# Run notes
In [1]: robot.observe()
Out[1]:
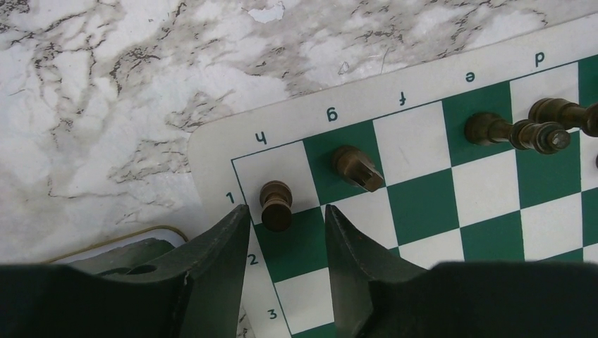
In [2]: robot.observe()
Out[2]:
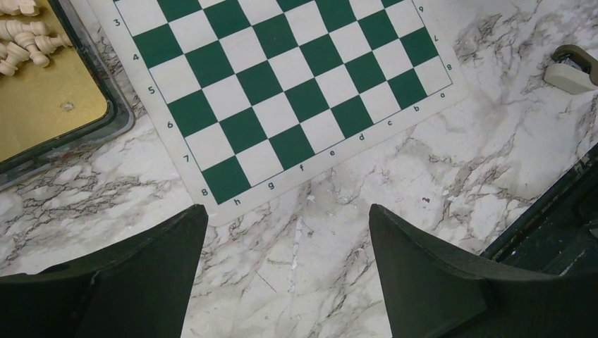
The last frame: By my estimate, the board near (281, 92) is 12.6 inches from the camera.
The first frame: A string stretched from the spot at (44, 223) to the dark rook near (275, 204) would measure 4.9 inches.
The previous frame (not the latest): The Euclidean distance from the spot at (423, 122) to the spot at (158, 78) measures 5.2 inches.
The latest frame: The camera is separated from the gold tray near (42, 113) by 10.9 inches.
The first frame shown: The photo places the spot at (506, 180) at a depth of 6.7 inches.
